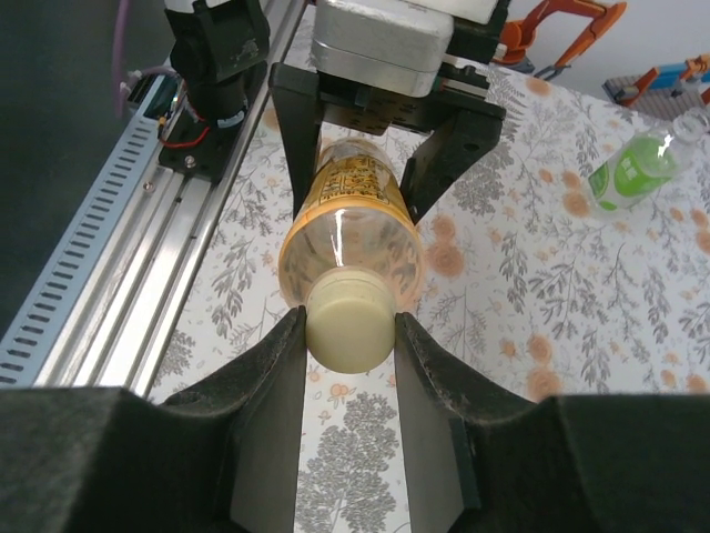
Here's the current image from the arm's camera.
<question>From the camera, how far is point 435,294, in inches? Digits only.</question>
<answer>18.9</answer>
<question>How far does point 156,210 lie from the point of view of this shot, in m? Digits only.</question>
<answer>0.457</answer>
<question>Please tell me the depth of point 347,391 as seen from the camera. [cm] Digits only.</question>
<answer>41.7</answer>
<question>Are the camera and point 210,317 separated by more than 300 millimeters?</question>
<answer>yes</answer>
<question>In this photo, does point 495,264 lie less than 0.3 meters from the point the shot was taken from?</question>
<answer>no</answer>
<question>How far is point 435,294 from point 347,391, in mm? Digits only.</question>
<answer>145</answer>
